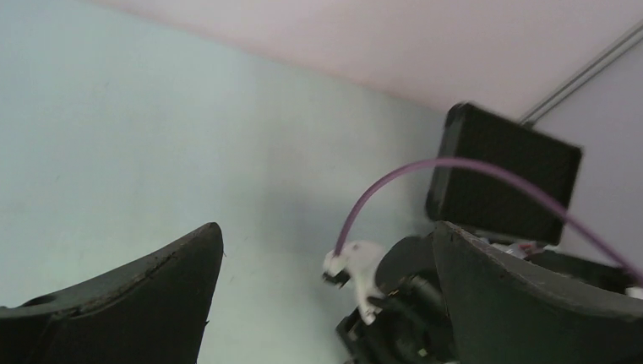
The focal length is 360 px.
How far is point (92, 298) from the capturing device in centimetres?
7.5

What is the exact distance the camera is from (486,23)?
0.72 m

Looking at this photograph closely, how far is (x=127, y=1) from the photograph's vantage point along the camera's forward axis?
0.61 metres

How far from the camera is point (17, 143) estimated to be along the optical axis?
43.2 cm

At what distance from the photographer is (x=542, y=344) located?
2.81 inches

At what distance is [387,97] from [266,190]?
0.43m

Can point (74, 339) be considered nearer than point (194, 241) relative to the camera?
Yes

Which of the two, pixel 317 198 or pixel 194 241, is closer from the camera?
pixel 194 241

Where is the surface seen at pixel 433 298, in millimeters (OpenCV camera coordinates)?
(84, 88, 270)

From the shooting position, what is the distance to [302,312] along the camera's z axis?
471mm

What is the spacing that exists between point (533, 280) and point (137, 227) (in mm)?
448

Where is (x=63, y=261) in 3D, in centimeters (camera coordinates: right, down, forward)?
(-27.3, 8.4, 38.6)

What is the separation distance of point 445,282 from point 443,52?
74.1 cm

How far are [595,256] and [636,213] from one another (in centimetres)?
12.4

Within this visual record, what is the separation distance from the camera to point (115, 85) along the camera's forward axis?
534 mm

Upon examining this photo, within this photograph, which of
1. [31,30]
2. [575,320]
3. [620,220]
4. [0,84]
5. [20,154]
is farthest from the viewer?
[620,220]

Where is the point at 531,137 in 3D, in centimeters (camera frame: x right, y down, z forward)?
(39.1, -8.3, 66.1)

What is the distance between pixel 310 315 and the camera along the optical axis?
47.4 centimetres

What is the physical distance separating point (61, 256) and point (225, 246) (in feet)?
0.57

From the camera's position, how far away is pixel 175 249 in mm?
111

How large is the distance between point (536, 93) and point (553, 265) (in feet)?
2.63

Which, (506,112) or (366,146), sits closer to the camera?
(366,146)

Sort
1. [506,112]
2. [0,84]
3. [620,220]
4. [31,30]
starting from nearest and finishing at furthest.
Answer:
[0,84] < [31,30] < [620,220] < [506,112]
